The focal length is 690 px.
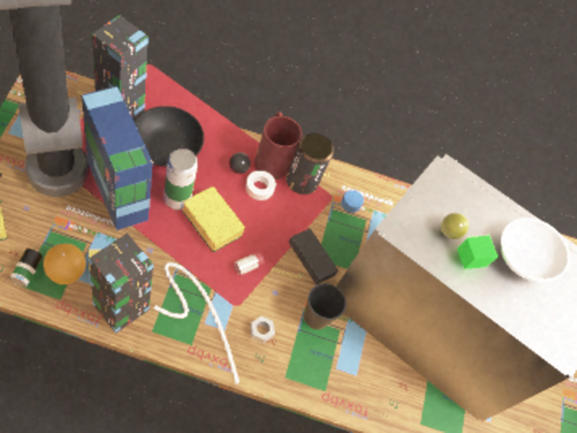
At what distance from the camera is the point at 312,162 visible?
128.4 centimetres

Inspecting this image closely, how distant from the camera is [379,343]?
1.264 m

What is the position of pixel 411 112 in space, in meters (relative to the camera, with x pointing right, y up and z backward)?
(0.440, 0.376, -2.579)

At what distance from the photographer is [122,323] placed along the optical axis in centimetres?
114.6

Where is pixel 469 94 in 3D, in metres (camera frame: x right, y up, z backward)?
(0.668, 0.453, -2.681)

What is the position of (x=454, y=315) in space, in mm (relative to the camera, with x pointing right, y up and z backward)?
(249, -151, -1072)

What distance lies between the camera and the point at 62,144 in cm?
115.1

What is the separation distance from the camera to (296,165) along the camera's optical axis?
132.0 cm

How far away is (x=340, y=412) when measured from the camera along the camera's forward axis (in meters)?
1.184

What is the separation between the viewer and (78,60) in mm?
2385

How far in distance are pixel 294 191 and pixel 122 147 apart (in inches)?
15.37

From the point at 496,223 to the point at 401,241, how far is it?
16.3 centimetres

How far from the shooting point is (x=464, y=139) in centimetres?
256.6

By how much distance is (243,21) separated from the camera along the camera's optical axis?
2.635 meters

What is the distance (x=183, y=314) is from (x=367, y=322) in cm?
32.7
